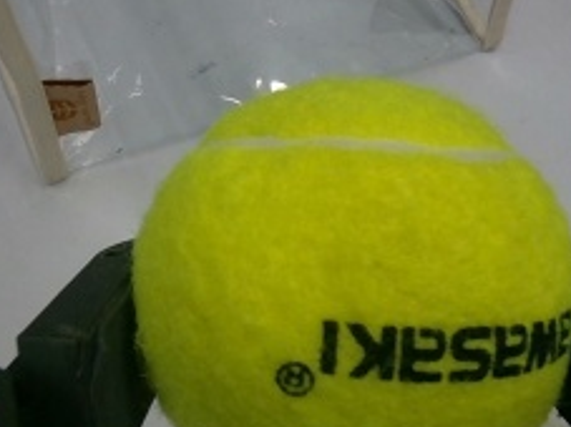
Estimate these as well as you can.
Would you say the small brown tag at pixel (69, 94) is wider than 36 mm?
no
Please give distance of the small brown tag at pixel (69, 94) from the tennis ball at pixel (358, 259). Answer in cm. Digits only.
17.6
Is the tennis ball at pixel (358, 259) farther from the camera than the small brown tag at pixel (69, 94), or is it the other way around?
small brown tag
